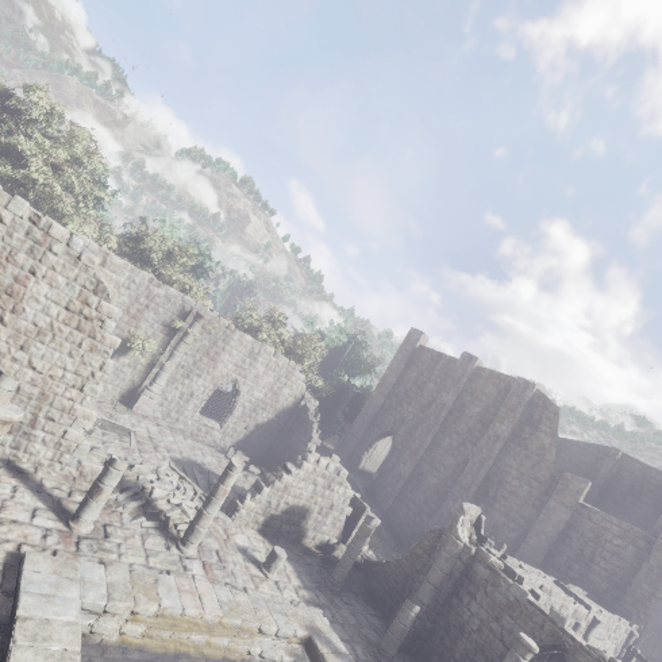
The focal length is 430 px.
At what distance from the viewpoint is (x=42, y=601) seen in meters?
8.49

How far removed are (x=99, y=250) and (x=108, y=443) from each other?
9696 millimetres

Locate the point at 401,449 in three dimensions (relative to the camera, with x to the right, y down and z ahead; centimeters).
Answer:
(525, 889, 3181)

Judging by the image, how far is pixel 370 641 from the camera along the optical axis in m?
15.2

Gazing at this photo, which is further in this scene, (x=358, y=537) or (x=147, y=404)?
(x=147, y=404)

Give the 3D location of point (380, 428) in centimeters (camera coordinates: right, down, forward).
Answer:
(384, 776, 3346)

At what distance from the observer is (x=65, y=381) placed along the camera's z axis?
13334 mm

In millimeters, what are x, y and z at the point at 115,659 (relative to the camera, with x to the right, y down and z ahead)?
(-4673, 7165, 8901)

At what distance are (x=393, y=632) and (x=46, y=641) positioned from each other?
36.0 feet

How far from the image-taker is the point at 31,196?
67.1ft

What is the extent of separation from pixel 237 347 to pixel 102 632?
1789cm

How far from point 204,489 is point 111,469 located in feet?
25.0

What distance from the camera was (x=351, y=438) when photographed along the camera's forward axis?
34008 mm

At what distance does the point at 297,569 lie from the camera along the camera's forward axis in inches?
675

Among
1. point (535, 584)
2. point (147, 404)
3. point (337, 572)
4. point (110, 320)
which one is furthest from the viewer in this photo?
point (147, 404)

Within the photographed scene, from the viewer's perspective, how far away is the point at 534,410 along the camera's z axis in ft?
92.4

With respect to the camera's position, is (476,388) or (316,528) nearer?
(316,528)

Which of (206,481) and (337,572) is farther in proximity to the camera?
(206,481)

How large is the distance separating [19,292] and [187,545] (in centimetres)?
922

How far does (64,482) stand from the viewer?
44.1 ft

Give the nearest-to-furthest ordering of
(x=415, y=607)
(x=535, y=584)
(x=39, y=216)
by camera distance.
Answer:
1. (x=39, y=216)
2. (x=415, y=607)
3. (x=535, y=584)

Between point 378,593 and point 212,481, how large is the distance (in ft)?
29.5

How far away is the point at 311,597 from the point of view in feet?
51.5
